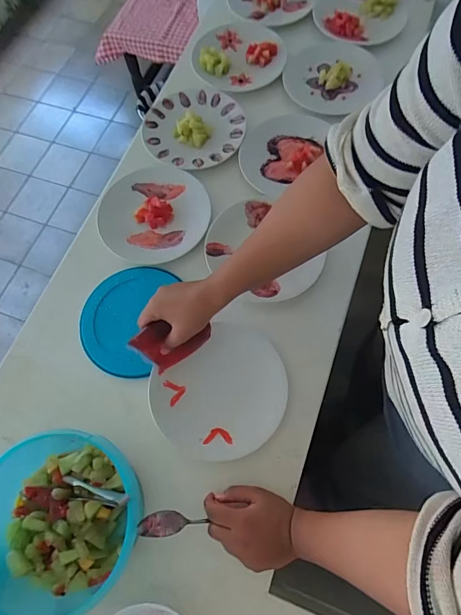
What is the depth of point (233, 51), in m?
0.835
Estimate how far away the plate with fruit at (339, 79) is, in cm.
81.4
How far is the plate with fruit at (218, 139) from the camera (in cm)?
77.5
